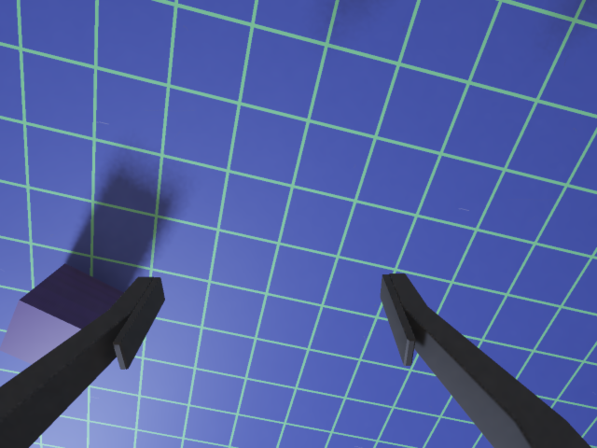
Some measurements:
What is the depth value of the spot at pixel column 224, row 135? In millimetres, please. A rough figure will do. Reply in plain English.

The spot at pixel column 224, row 135 is at a depth of 168 mm.

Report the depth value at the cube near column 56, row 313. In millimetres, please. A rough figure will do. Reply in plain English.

The cube near column 56, row 313 sits 169 mm from the camera.

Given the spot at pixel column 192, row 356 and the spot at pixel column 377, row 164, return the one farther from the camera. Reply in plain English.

Ranking the spot at pixel column 192, row 356 and the spot at pixel column 377, row 164 by depth, the farther comes out as the spot at pixel column 192, row 356.

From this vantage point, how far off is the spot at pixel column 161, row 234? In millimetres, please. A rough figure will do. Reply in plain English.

The estimated depth of the spot at pixel column 161, row 234 from the camera is 188 mm.

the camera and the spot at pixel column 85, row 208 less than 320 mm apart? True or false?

true

